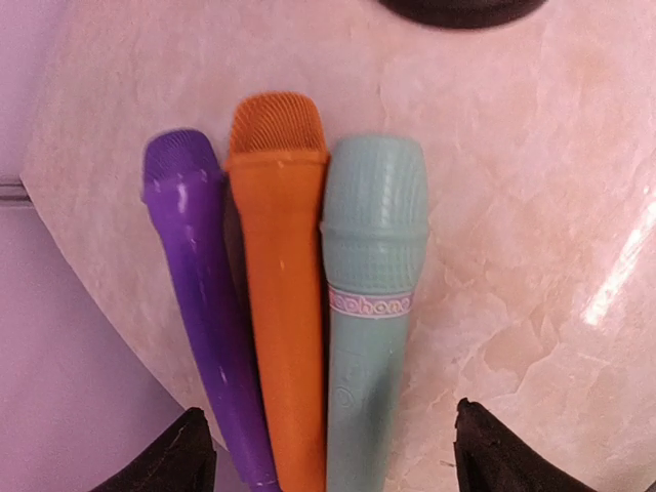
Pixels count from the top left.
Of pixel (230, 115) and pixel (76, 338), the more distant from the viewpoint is pixel (76, 338).
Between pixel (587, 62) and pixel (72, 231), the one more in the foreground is pixel (587, 62).
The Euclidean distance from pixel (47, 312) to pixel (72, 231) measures 9.2 cm.
